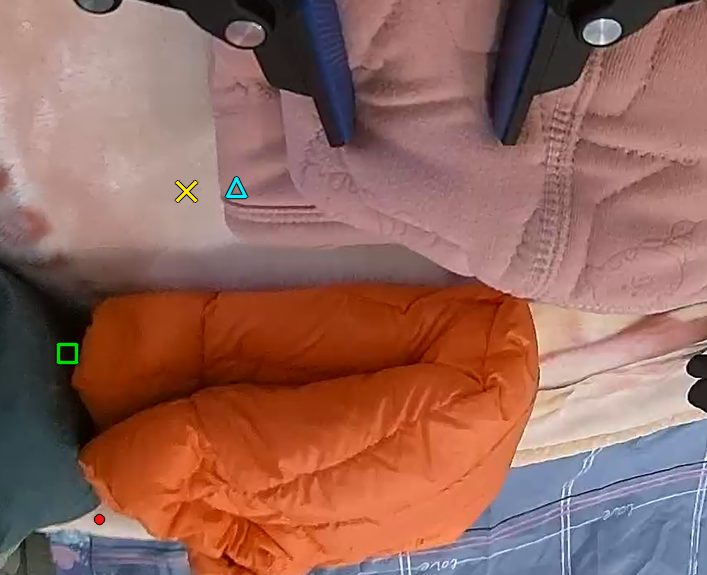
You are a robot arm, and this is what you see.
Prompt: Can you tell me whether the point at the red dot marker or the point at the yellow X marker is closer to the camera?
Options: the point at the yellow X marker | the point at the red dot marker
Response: the point at the yellow X marker

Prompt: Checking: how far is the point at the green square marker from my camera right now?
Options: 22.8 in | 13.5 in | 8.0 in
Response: 8.0 in

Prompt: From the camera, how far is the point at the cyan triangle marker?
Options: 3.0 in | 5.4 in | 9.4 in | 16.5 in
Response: 5.4 in

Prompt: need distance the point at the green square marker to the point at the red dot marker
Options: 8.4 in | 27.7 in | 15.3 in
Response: 15.3 in

